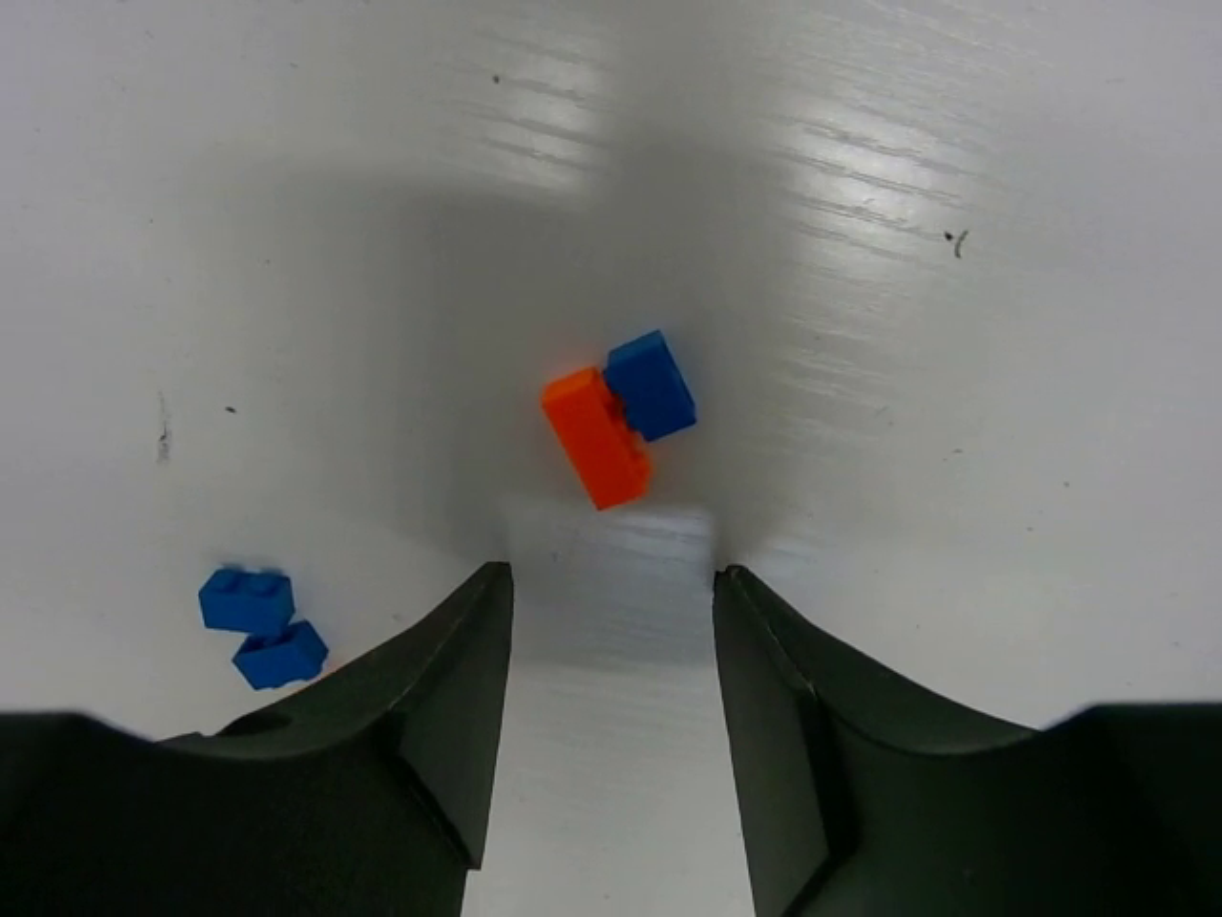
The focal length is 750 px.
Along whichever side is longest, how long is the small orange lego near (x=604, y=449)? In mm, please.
25

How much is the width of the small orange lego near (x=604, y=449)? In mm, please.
11

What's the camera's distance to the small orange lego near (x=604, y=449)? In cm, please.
13.1

